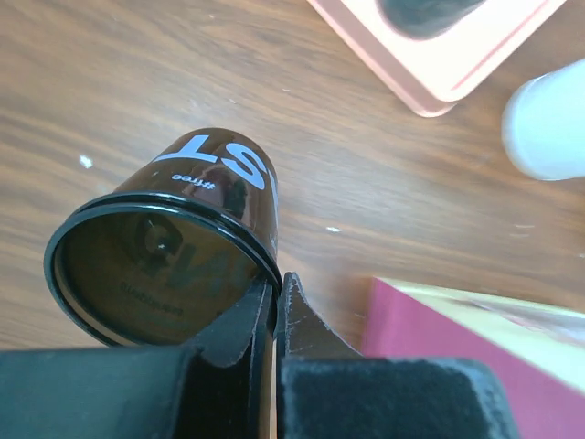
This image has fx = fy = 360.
The camera is separated from the spot at x=77, y=175 by 13 inches.
A string stretched from the spot at x=382, y=282 to the spot at x=209, y=208 would measure 10 inches.
Going straight from the spot at x=282, y=242 to the spot at x=121, y=189 covers 8 inches.
Relative to the camera, the spot at x=382, y=282 sits at a depth of 13 inches.
Along the camera's viewing axis, the spot at x=209, y=208 is 5 inches out.
